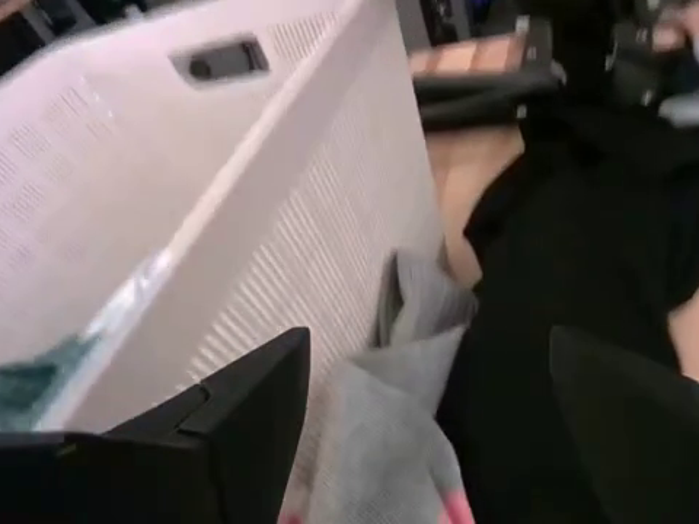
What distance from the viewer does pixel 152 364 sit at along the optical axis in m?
0.114

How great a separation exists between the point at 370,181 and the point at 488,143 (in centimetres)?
28.9

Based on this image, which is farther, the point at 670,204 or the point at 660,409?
the point at 670,204

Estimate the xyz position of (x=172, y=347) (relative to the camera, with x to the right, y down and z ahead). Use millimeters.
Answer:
(-43, 21, 119)

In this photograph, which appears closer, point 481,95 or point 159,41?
point 159,41

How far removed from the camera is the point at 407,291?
0.841 feet

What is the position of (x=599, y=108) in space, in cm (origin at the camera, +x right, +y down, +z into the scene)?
(21.6, -13.3, 38.9)

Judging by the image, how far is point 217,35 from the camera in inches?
12.25

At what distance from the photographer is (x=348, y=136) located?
0.657 ft

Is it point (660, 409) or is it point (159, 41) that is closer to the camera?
point (660, 409)

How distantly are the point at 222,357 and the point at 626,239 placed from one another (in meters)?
0.254

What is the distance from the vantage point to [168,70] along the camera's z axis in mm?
346

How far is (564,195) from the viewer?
309 millimetres

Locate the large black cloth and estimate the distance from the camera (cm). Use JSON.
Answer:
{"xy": [594, 249], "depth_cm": 27.7}

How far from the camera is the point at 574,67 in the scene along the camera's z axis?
0.393 meters

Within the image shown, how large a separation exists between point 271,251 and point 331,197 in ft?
0.148

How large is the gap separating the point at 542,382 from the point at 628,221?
0.123 meters

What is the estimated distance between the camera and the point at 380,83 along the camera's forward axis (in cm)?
22.8

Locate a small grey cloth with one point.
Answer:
(377, 422)
